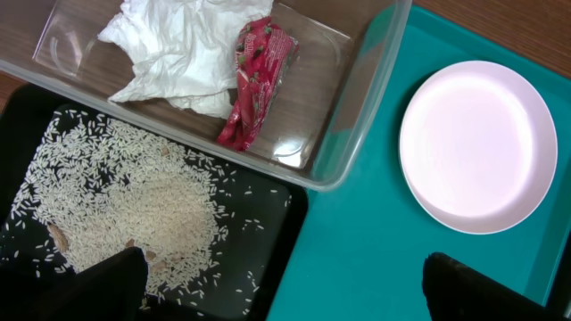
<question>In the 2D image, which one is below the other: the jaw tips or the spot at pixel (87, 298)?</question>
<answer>the spot at pixel (87, 298)</answer>
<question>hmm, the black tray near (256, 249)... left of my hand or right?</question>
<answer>left</answer>
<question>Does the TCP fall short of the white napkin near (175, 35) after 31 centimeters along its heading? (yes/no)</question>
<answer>no</answer>
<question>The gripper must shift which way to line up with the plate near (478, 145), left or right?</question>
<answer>right</answer>
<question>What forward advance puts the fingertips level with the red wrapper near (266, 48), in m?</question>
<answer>0.21 meters</answer>
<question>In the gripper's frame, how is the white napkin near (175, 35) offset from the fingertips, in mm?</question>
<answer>left 99 millimeters / up 60 millimeters / forward 210 millimeters</answer>
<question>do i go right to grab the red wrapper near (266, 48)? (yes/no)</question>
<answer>no</answer>
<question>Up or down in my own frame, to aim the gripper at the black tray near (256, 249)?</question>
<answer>down</answer>
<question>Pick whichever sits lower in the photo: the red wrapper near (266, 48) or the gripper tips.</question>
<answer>the gripper tips</answer>
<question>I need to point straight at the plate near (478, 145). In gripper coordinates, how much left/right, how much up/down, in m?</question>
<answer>right 0.22 meters / down 0.06 meters</answer>
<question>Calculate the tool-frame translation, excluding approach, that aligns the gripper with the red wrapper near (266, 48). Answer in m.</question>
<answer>left 0.02 meters / up 0.05 meters</answer>
